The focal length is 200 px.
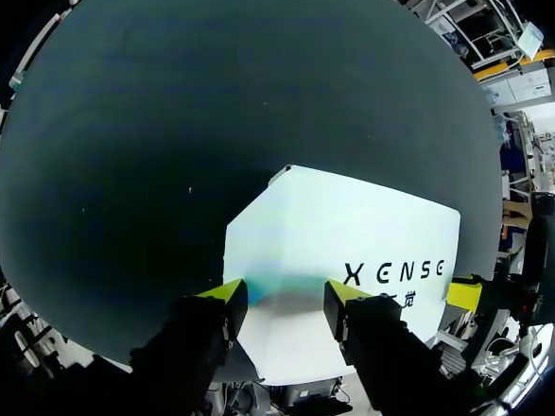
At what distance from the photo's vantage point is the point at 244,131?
0.137 metres

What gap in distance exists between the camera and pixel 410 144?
0.175 metres

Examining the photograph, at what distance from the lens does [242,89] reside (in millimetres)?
135

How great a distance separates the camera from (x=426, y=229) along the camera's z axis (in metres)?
0.131

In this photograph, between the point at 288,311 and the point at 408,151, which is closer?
the point at 288,311

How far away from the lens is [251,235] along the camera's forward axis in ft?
0.386

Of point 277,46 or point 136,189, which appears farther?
point 277,46

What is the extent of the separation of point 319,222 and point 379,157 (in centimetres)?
10.3

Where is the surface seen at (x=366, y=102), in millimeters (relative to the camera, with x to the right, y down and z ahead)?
(85, -103, 161)

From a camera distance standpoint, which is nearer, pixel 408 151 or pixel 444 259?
pixel 444 259

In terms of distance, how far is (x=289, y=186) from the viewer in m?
0.109

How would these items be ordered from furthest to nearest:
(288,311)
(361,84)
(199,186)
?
(361,84) → (199,186) → (288,311)

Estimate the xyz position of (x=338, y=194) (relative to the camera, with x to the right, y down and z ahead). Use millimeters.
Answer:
(36, -8, 114)

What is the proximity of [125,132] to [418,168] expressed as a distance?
282 millimetres

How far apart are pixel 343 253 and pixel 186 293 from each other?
114 millimetres

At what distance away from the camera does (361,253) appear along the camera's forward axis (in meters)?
0.117

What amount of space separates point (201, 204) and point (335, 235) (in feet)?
0.294

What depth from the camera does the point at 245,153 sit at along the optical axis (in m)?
0.137

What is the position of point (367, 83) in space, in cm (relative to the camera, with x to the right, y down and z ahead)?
(9.1, -12.9, 16.2)

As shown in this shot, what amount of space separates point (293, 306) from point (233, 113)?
138 mm

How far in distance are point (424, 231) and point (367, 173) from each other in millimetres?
71

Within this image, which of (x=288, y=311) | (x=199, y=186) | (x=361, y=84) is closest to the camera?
(x=288, y=311)

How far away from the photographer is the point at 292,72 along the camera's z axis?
0.144m
